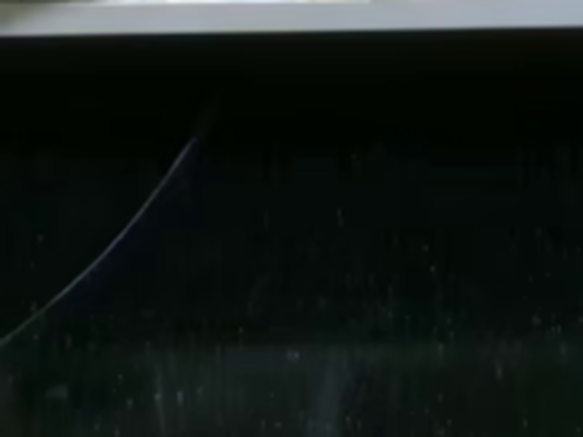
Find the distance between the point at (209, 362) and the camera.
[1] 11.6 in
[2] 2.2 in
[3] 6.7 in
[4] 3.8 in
[1] 11.6 in
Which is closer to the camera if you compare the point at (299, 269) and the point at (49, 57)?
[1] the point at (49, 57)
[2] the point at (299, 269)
[2] the point at (299, 269)
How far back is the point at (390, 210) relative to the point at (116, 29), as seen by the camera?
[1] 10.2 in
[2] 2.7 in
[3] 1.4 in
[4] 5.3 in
[2] 2.7 in
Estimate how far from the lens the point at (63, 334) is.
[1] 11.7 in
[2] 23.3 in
[1] 11.7 in
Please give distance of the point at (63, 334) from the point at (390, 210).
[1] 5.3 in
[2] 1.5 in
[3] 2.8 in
[1] 5.3 in
